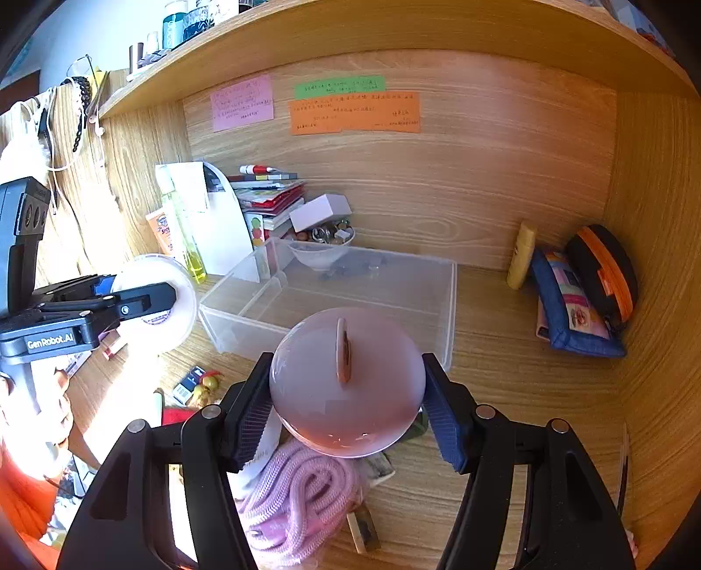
Answer this for the image: the round pink container at pixel column 346, row 382 closer to the camera than point column 469, row 186? Reply YES or NO.
YES

How far is point column 408, row 176 from me, looking through this camera (metres)? Reply in plain English.
Somewhere near 0.377 m.

Kindly provide the distance between the desk at pixel column 504, row 386 and the round pink container at pixel column 346, row 382. Measure in metres. Reply in plain English.
Best guess: 0.239 m.

camera to point column 361, row 282 distance pls
Measure in metres. Reply in plain English.
Roughly 0.373 m from the viewpoint.

Note to self: check how much farther the desk at pixel column 504, row 386 is from the camera than point column 521, row 491. Measure in metres. Reply in plain English.
Just about 0.092 m.

